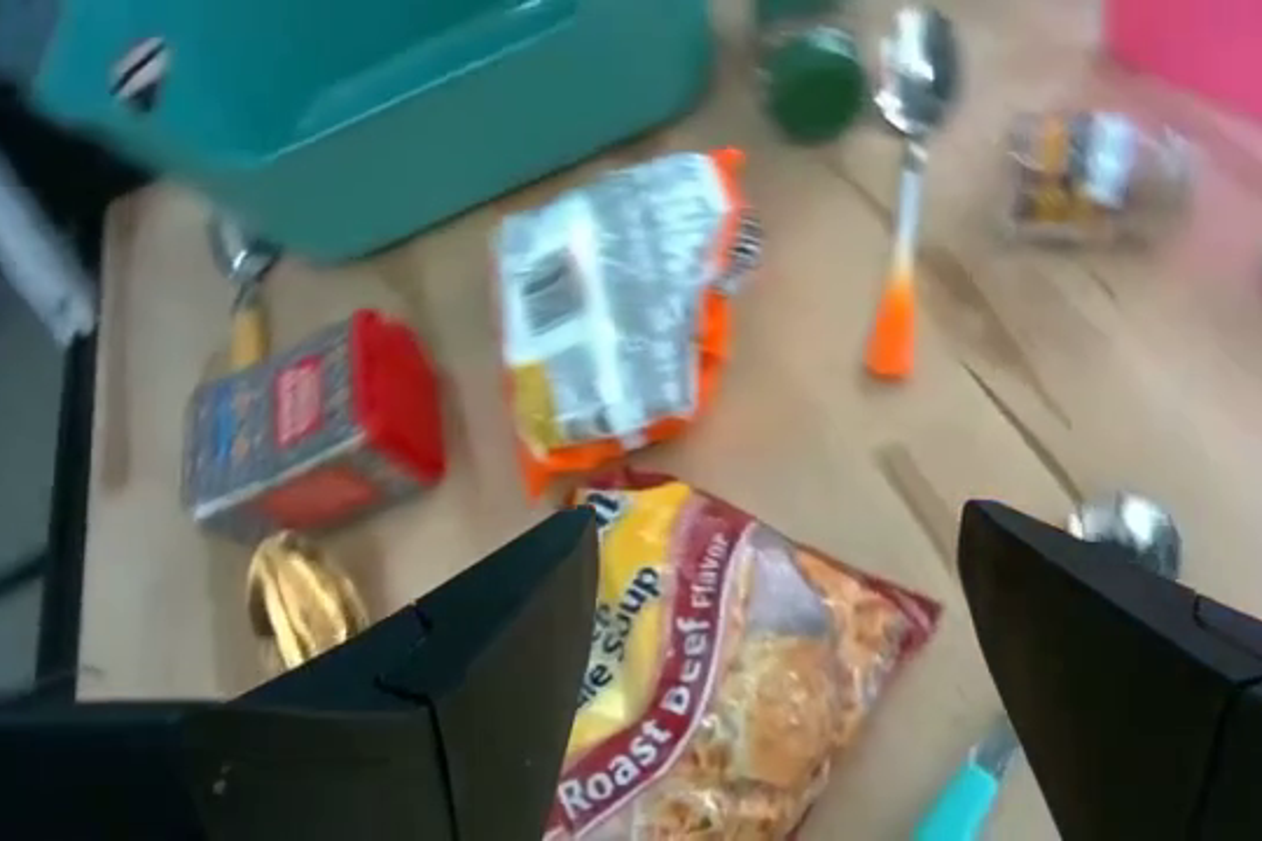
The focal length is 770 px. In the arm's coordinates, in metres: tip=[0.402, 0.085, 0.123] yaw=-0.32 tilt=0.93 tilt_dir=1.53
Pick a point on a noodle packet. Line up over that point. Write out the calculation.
Noodle packet: at (756, 641)
Where the gripper would land: (923, 696)
Error right in the picture ≈ -0.038 m
Error up in the picture ≈ 0.012 m
Picture right, in the arm's axes = (cos(yaw), sin(yaw)) = (cos(-0.32), sin(-0.32)) = (0.949, -0.315)
Picture up, in the arm's axes = (-sin(yaw), cos(yaw)) = (0.315, 0.949)
Move = error right · picture right + error up · picture up = -0.038 · (0.949, -0.315) + 0.012 · (0.315, 0.949) = (-0.032, 0.023) m
Target = tip + move = (0.402, 0.085) + (-0.032, 0.023) = (0.370, 0.108) m
Distance to move = √((-0.032)² + 0.023²) = 0.039 m
Already lined up (within 0.02 m)? 0.039 ≥ 0.02, so no
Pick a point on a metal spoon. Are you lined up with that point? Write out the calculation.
Metal spoon: at (921, 57)
Where the gripper would land: (923, 696)
Error right in the picture ≈ 0.035 m
Error up in the picture ≈ 0.242 m
Picture right, in the arm's axes = (cos(yaw), sin(yaw)) = (cos(-0.32), sin(-0.32)) = (0.949, -0.315)
Picture up, in the arm's axes = (-sin(yaw), cos(yaw)) = (0.315, 0.949)
Move = error right · picture right + error up · picture up = 0.035 · (0.949, -0.315) + 0.242 · (0.315, 0.949) = (0.109, 0.219) m
Target = tip + move = (0.402, 0.085) + (0.109, 0.219) = (0.511, 0.304) m
Distance to move = √(0.109² + 0.219²) = 0.245 m
Lined up (within 0.02 m)? 0.245 ≥ 0.02, so no
